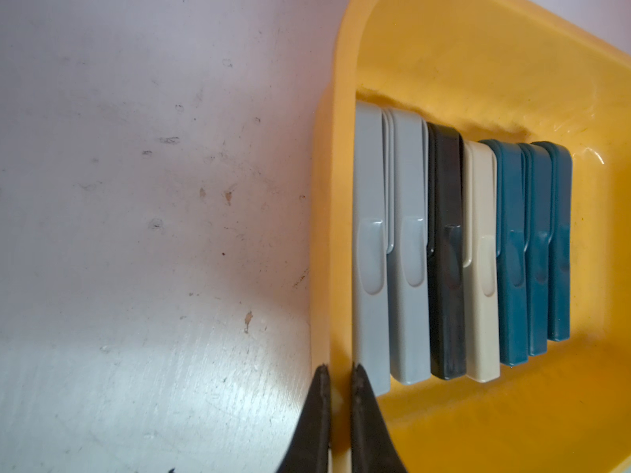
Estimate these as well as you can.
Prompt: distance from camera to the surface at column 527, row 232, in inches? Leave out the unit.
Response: 7.1

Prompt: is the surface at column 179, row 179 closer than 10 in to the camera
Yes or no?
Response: Yes.

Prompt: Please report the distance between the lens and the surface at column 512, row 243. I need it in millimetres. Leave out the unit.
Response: 173

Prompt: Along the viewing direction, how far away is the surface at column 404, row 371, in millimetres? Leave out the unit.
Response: 142

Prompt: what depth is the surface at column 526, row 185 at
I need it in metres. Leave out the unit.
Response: 0.179

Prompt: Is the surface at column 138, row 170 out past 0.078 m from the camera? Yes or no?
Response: Yes.

